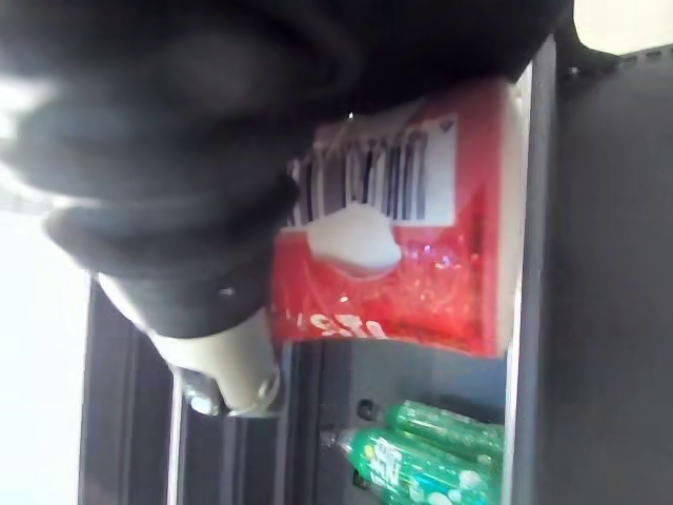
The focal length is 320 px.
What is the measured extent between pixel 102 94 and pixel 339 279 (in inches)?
2.44

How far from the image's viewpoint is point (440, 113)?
0.072 metres

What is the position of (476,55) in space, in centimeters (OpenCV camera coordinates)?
(3.2, -4.5, 6.7)

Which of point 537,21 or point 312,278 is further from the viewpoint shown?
point 312,278

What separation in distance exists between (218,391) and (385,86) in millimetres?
95

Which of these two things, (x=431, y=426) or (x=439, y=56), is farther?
(x=431, y=426)

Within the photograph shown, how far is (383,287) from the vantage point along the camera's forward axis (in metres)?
0.083

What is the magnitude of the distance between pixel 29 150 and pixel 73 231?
0.054ft

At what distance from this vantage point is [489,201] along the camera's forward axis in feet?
0.222

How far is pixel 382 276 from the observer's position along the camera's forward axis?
8.3 cm

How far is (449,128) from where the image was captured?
7.0cm

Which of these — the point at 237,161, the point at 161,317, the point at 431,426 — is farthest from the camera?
the point at 431,426

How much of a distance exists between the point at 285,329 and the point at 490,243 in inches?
2.40

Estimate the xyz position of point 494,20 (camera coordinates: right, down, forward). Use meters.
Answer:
(0.033, -0.048, 0.062)

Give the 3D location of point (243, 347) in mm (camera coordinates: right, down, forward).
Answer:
(-24, 23, 90)

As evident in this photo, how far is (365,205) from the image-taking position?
8.2 cm

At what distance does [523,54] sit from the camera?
0.219 ft

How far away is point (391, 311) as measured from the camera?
0.084 meters

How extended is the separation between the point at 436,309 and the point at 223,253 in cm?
5.2

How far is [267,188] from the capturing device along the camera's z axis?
0.216ft

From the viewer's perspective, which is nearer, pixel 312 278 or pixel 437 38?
pixel 437 38

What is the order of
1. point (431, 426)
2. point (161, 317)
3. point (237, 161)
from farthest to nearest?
point (431, 426) → point (161, 317) → point (237, 161)

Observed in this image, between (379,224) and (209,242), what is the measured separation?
41mm
